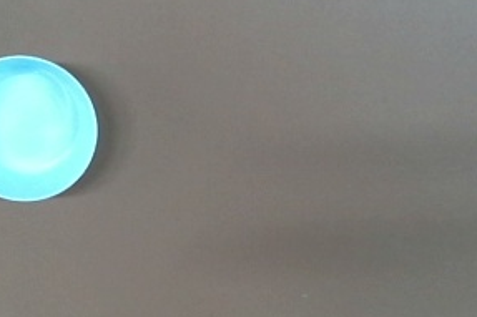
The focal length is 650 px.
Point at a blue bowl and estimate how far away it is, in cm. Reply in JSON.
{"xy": [24, 126], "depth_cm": 55.9}
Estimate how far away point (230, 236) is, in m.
0.596
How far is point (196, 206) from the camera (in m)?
0.588
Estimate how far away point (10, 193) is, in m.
0.549
